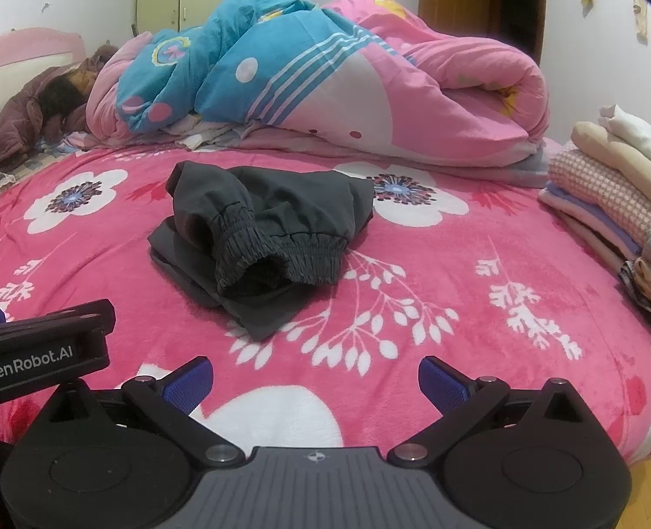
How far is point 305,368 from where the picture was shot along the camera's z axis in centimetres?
22.6

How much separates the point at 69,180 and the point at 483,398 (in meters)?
0.795

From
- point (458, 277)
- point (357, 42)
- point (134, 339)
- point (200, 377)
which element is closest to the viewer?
point (200, 377)

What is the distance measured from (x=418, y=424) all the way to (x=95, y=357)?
0.192 m

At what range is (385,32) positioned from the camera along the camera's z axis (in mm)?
608

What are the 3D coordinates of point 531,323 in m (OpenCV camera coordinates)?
(0.205, 0.055, 0.270)

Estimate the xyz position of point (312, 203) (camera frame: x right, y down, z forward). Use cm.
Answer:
(-1.2, -5.4, 28.3)

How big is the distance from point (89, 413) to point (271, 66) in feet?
2.003

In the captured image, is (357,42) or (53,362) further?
(357,42)

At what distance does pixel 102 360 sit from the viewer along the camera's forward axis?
0.073 m

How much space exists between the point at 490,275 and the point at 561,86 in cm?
191.8

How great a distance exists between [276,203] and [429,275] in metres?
0.171

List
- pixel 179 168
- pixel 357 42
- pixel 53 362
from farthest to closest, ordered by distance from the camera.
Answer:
pixel 357 42
pixel 179 168
pixel 53 362

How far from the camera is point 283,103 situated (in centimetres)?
54.3

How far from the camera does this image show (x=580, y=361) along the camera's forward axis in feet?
0.753

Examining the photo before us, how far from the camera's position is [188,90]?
604 millimetres

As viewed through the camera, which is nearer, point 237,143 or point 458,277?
point 458,277

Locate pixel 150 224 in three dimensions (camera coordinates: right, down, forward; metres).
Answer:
(-0.236, -0.057, 0.391)

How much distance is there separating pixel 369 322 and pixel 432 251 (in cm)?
15.0

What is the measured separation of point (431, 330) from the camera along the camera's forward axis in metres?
0.262

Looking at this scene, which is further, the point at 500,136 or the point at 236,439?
the point at 500,136

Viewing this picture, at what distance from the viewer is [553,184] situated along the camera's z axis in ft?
1.720

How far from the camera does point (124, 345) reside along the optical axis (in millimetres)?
221
